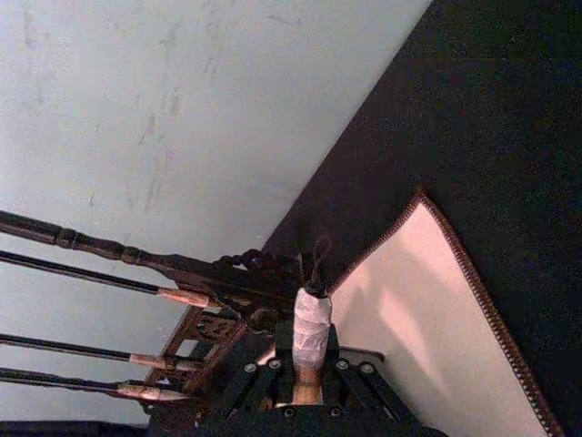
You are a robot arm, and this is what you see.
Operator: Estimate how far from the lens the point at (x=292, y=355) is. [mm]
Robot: 141 mm
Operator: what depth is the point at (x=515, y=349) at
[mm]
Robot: 157 mm
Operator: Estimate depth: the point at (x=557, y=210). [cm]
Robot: 16.0 cm
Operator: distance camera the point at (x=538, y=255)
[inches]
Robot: 6.4 in
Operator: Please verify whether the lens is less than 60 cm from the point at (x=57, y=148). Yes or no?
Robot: Yes
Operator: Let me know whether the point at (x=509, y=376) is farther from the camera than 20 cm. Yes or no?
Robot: No
